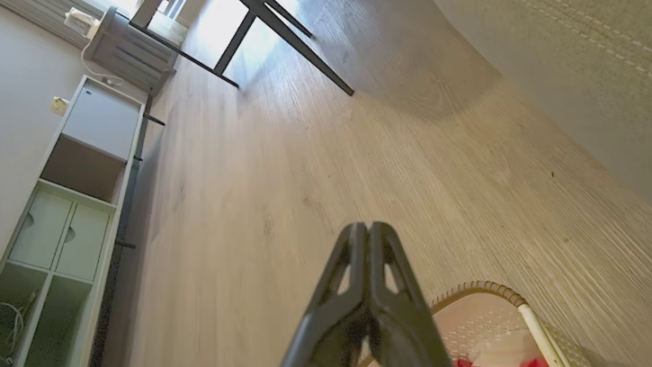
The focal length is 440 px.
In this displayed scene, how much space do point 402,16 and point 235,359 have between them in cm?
90.6

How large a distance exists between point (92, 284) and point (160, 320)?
37.5 cm

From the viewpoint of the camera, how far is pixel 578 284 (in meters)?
0.486

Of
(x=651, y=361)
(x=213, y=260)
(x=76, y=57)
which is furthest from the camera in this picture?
(x=76, y=57)

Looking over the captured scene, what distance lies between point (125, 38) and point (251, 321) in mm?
3083

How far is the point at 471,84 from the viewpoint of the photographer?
2.494ft

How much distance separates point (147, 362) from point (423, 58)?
1.334 m

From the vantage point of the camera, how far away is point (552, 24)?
0.230m

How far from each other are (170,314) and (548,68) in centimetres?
152.7

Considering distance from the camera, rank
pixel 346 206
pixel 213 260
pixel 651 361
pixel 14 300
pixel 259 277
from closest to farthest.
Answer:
pixel 651 361, pixel 346 206, pixel 259 277, pixel 213 260, pixel 14 300

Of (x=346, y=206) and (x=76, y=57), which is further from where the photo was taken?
(x=76, y=57)

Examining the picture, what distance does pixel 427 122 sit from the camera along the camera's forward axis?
0.820 meters

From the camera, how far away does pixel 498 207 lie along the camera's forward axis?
2.018ft

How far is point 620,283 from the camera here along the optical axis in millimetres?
450

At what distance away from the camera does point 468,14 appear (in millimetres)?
334

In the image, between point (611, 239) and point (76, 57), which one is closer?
point (611, 239)

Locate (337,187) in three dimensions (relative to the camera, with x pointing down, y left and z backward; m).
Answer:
(0.009, -0.028, -0.995)

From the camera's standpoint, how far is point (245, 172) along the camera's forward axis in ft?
4.879

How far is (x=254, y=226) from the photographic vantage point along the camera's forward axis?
4.199ft

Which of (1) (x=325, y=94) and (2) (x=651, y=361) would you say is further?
(1) (x=325, y=94)

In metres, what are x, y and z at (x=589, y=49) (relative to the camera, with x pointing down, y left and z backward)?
(-0.068, -0.134, -0.212)

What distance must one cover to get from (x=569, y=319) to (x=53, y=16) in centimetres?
412.6

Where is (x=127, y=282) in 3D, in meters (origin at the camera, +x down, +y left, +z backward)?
(0.461, 0.920, -2.175)
